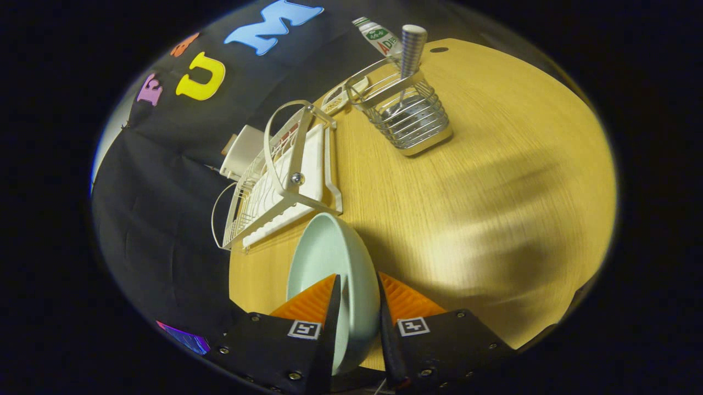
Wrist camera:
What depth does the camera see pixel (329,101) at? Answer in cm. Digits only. 39.6
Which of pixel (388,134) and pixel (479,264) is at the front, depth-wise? pixel (479,264)
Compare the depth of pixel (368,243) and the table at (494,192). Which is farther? pixel (368,243)
